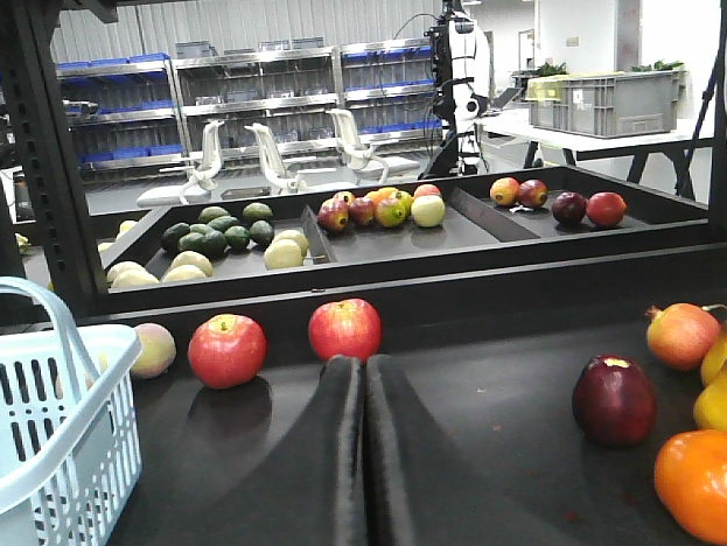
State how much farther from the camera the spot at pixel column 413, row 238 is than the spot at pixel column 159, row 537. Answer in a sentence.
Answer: The front-to-back separation from the spot at pixel column 159, row 537 back to the spot at pixel column 413, row 238 is 84.2 cm.
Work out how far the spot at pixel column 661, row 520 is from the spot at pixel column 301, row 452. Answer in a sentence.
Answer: The real-world distance between the spot at pixel column 661, row 520 and the spot at pixel column 301, row 452 is approximately 50.4 cm.
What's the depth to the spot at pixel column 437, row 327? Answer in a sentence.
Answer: Seen from the camera, the spot at pixel column 437, row 327 lies at a depth of 88.6 cm.
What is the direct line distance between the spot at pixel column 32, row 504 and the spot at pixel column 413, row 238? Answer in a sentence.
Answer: The spot at pixel column 413, row 238 lies at a distance from the spot at pixel column 32, row 504 of about 105.7 cm.
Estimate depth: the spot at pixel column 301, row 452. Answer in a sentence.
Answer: The distance from the camera to the spot at pixel column 301, row 452 is 8.1 cm.
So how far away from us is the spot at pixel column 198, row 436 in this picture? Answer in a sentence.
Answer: Seen from the camera, the spot at pixel column 198, row 436 lies at a depth of 66.4 cm.
